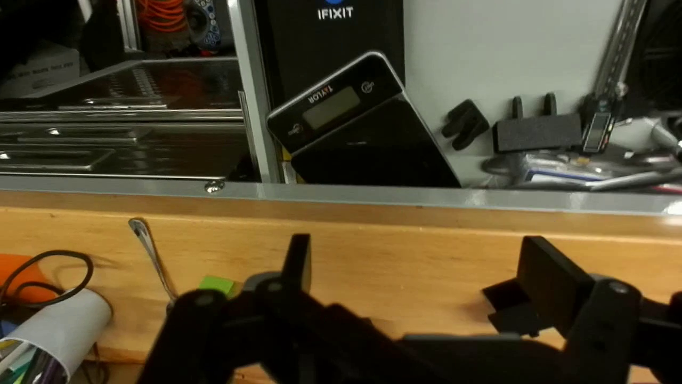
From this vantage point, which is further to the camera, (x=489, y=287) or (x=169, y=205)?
(x=169, y=205)

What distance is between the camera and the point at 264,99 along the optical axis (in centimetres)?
41.5

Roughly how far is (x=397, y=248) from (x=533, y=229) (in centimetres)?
11.3

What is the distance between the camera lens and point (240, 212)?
14.76 inches

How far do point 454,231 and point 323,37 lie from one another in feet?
0.731

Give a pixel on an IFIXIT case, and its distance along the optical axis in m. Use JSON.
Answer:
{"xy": [330, 42], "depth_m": 0.384}

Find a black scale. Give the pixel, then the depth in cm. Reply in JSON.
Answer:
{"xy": [367, 128], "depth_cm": 41.3}

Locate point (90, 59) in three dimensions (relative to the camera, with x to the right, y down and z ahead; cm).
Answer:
(-81.8, -43.5, 126.7)

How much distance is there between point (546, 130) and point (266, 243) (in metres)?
0.297

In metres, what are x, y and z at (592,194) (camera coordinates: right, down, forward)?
(0.232, 0.000, 0.365)

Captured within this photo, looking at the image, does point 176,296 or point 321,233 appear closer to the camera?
point 321,233

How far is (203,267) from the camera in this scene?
0.405m

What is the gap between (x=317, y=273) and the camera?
383 mm

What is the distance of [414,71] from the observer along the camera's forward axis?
1.368ft

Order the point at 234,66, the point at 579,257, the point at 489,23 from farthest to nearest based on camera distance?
the point at 234,66, the point at 489,23, the point at 579,257

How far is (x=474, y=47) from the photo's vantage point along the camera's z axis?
396mm

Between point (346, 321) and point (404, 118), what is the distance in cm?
33.5

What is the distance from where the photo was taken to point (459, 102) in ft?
1.394

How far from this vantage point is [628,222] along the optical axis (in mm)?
326
